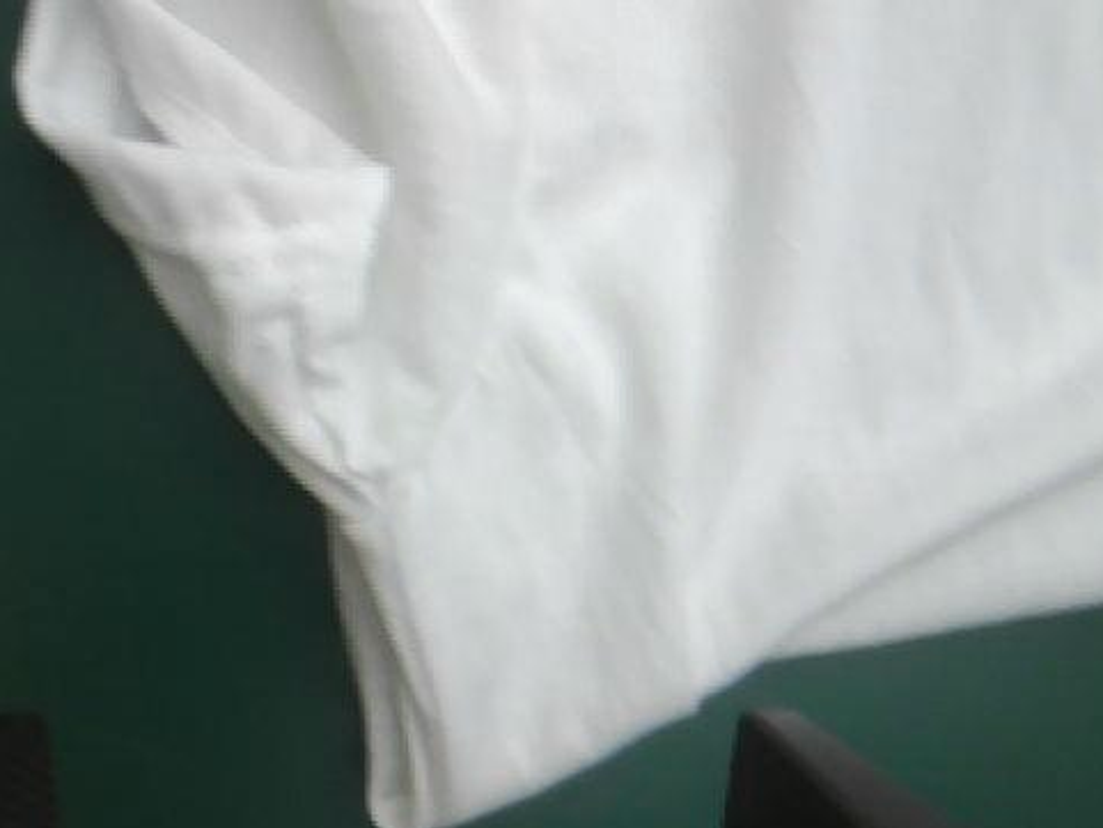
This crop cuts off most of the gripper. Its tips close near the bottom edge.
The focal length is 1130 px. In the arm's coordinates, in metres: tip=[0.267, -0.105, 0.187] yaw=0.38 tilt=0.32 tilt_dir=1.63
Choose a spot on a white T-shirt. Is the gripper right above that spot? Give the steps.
White T-shirt: pixel (679, 338)
Going straight down, the gripper lands at: (337, 619)
Error right in the image ≈ 0.069 m
Error up in the image ≈ 0.055 m
Image right, in the arm's axes = (cos(yaw), sin(yaw)) = (cos(0.38), sin(0.38)) = (0.929, 0.371)
Image up, in the arm's axes = (-sin(yaw), cos(yaw)) = (-0.371, 0.929)
Move = error right × image right + error up × image up = 0.069 × (0.929, 0.371) + 0.055 × (-0.371, 0.929) = (0.044, 0.077) m
Target = tip + move = (0.267, -0.105) + (0.044, 0.077) = (0.311, -0.028) m
Distance to move = √(0.044² + 0.077²) = 0.089 m
Lined up (within 0.02 m)? 0.089 ≥ 0.02, so no
